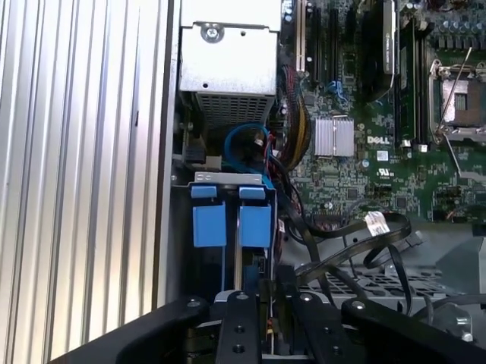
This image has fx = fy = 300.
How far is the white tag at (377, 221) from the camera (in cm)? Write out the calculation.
Actual size ≈ 1.4 cm
Opposite edges: (366, 227), (385, 219)
Apparent size = √((385 - 366)² + (227 - 219)²) = 21 px
Distance = focal length × actual size / apparent size = 300 × 1.4 / 21 = 20.0 cm
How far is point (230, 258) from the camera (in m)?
0.217
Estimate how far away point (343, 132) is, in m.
0.331
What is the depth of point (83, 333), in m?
0.335
